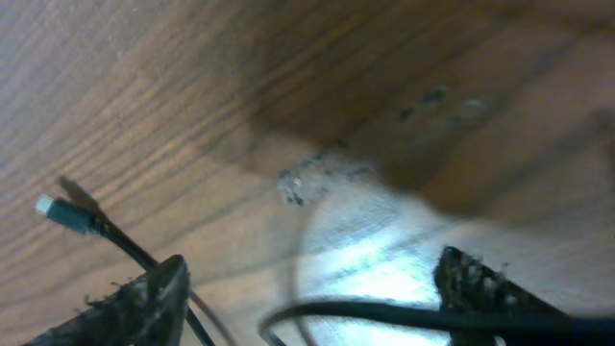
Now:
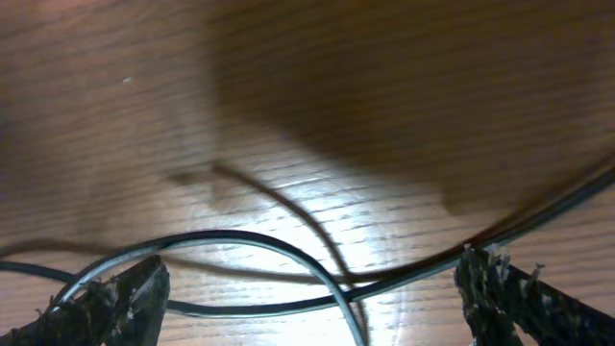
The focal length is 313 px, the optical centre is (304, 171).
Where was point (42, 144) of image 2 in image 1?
out of view
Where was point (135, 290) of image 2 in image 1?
on the gripper
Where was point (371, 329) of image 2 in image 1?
out of view
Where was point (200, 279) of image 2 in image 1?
out of view
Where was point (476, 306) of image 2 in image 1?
on the gripper
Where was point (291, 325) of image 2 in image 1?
out of view
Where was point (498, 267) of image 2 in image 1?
on the gripper
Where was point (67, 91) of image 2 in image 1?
out of view
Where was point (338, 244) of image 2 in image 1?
out of view
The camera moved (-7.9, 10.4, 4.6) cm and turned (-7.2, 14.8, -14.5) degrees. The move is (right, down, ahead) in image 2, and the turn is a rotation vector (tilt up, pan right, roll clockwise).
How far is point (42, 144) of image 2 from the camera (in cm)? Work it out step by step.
In image 1: out of view, so can't triangulate
Depth by eye ≈ 12.2 cm
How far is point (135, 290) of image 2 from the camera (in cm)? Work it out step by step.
In image 1: it moves with the camera, so can't triangulate
Depth by eye ≈ 8.2 cm
